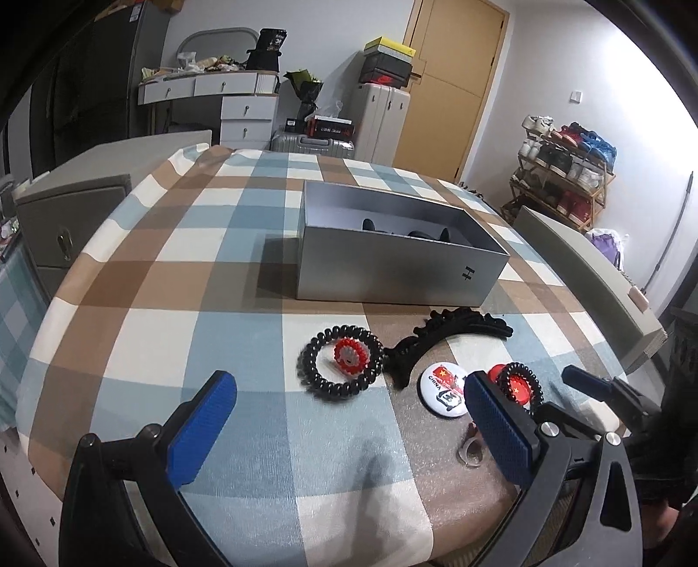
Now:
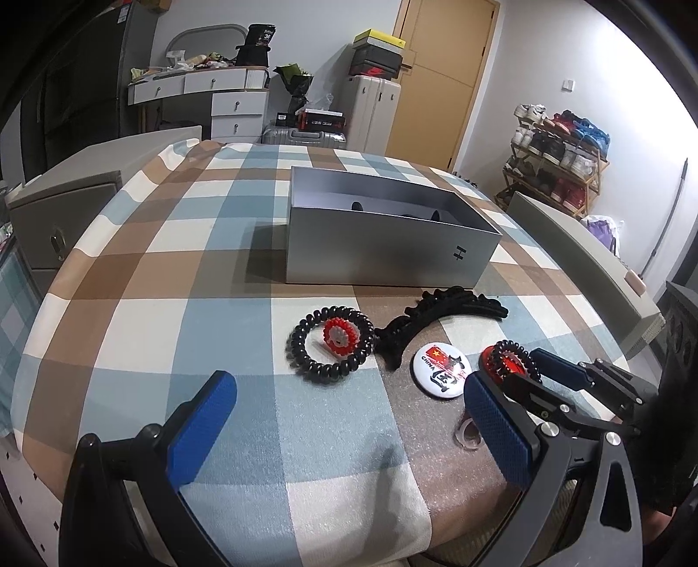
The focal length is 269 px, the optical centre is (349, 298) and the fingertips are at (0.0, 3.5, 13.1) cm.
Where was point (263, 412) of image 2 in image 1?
[273, 428]
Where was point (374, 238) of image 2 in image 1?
[385, 257]
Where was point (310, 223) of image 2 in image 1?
[323, 242]
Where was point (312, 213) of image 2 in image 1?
[325, 232]
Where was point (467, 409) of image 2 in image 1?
[470, 425]
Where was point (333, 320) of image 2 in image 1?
[344, 340]
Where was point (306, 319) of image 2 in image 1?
[317, 337]
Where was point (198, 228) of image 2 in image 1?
[208, 237]
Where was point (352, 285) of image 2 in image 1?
[361, 302]
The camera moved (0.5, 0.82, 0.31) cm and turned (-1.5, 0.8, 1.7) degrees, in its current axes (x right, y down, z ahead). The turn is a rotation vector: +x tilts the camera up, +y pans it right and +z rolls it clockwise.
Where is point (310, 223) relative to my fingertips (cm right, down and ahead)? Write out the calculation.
Same point in image 1: (323, 242)
Lens distortion: too large to triangulate
Depth by eye ≈ 17.0 cm
Right of the camera ≈ -2.6 cm
Down from the camera ≈ -4.9 cm
From the fingertips = (right, down, depth) − fingertips = (-2.6, -4.9, 17.0) − (0.0, 3.5, 13.1) = (-2.6, -8.4, 3.9) cm
Between the fingers? no
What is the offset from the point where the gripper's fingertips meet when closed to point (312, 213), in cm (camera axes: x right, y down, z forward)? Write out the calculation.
Same point in image 1: (325, 232)
Lens distortion: too large to triangulate
Depth by eye ≈ 16.6 cm
Right of the camera ≈ -2.4 cm
Down from the camera ≈ -5.5 cm
From the fingertips = (right, down, depth) − fingertips = (-2.4, -5.5, 16.6) − (0.0, 3.5, 13.1) = (-2.4, -9.0, 3.5) cm
Between the fingers? no
